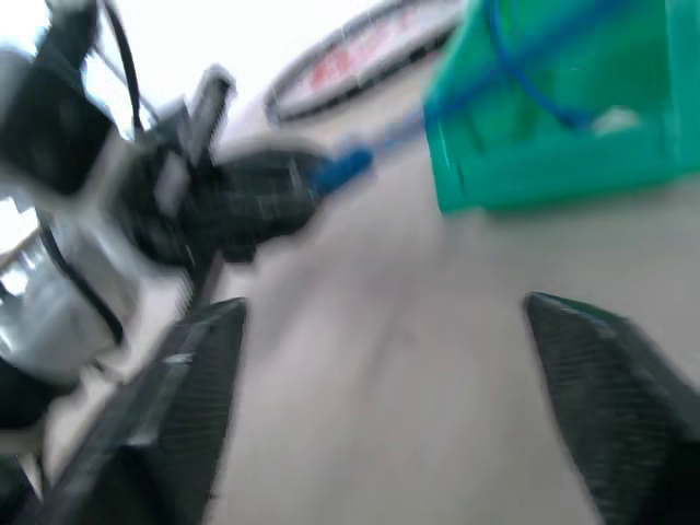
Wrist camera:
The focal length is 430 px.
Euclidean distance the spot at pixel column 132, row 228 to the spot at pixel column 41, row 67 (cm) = 6
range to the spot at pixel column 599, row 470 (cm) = 7
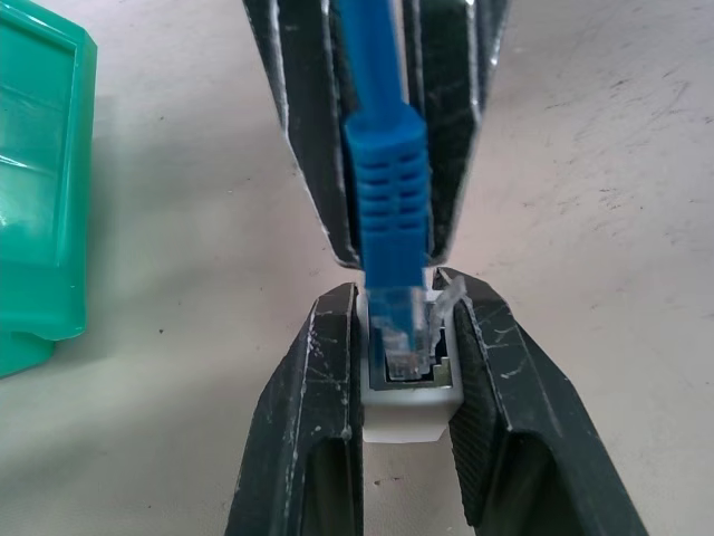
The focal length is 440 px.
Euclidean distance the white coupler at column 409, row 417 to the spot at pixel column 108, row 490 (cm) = 7
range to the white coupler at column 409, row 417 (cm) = 8
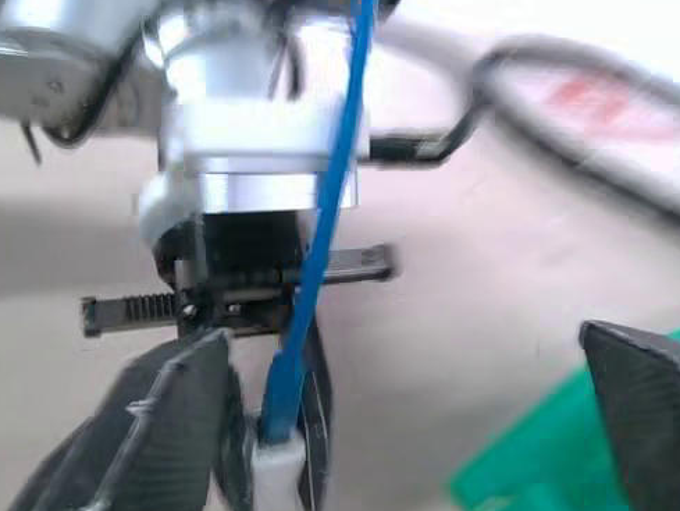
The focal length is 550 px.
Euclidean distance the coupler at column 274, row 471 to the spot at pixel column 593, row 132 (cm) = 47
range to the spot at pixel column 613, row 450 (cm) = 9
